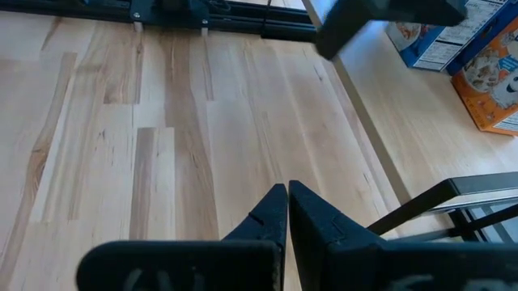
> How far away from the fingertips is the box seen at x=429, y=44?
About 0.24 m.
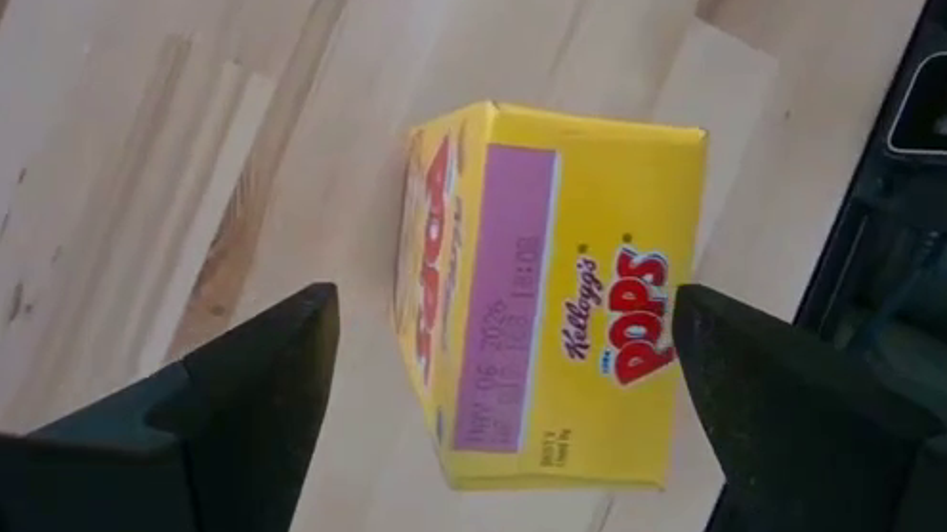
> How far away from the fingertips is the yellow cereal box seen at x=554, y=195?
About 0.02 m.
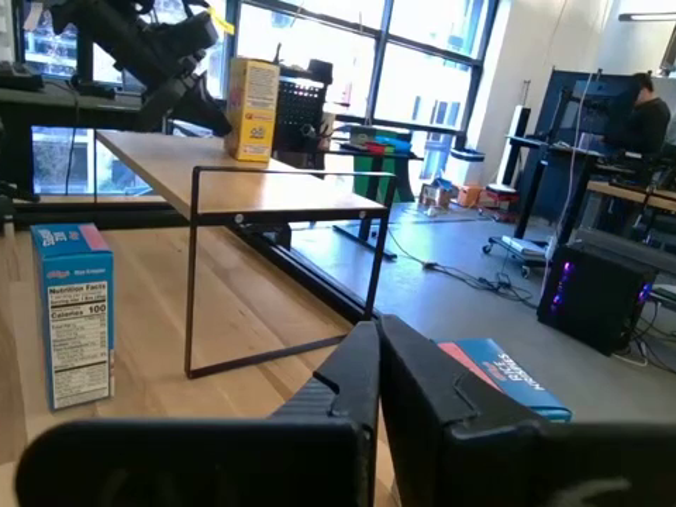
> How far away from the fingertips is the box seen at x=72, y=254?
About 0.27 m.
